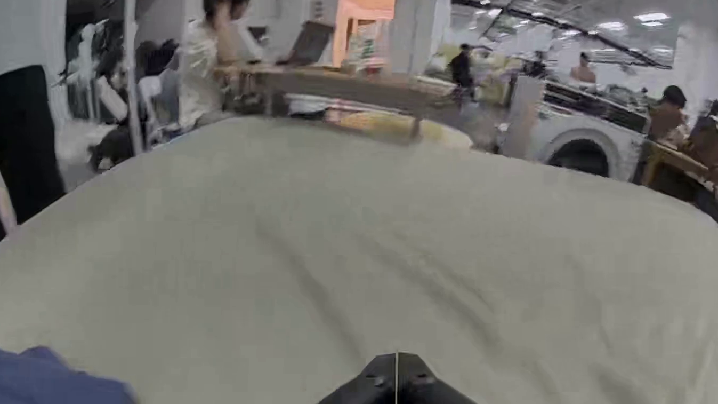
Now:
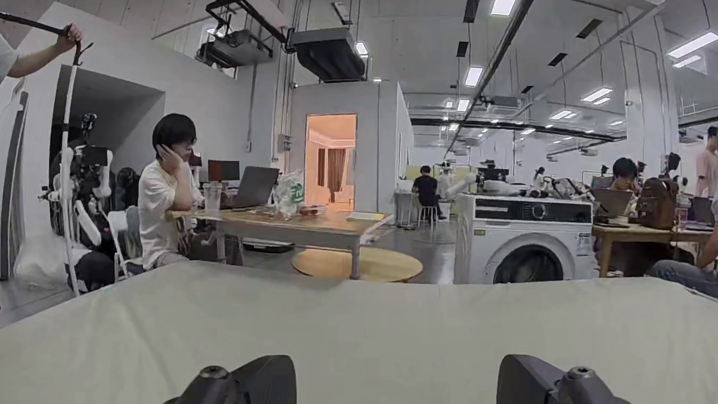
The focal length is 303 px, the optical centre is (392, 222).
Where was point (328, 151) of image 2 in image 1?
[358, 21]
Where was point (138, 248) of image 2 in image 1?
[173, 113]
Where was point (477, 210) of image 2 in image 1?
[545, 94]
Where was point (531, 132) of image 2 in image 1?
[574, 34]
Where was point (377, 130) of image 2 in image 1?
[416, 3]
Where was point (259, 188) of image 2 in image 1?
[311, 46]
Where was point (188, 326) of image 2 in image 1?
[278, 173]
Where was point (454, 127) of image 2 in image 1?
[495, 12]
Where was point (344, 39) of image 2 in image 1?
out of view
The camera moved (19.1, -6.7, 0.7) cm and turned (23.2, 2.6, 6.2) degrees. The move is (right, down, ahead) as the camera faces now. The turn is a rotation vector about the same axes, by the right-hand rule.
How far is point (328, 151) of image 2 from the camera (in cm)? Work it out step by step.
Match in image 1: (358, 21)
Lens distortion: too large to triangulate
Depth ≈ 664.2 cm
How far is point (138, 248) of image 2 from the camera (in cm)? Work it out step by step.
Match in image 1: (173, 113)
Lens distortion: too large to triangulate
Depth ≈ 148.3 cm
